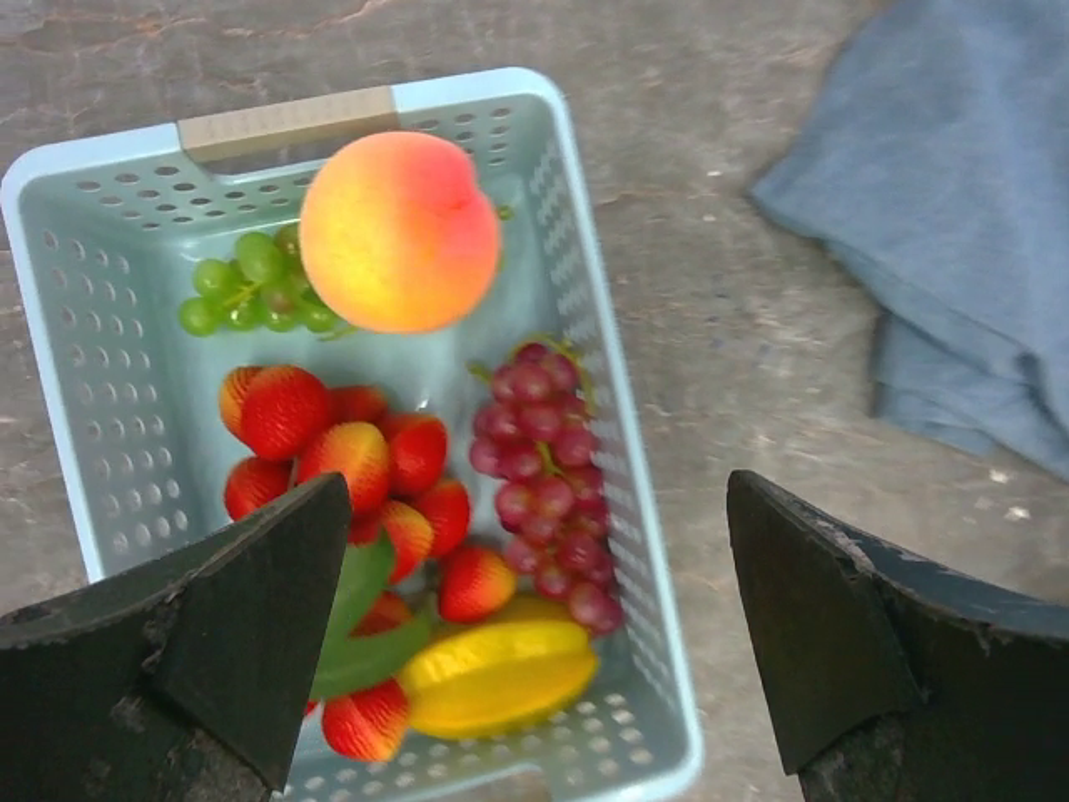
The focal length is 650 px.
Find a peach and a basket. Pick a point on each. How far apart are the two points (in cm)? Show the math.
Peach: at (398, 221), depth ≈ 21.6 cm
Basket: at (112, 216), depth ≈ 27.2 cm
Gap in the image plane ≈ 13.5 cm
Depth gap = 27.2 - 21.6 = 5.6 cm
Total distance = √(gap in the image plane² + depth gap²) = √(13.5² + 5.6²) = 14.6 cm
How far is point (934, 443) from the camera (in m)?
0.361
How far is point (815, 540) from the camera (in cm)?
10.1
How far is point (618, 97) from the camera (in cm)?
34.1
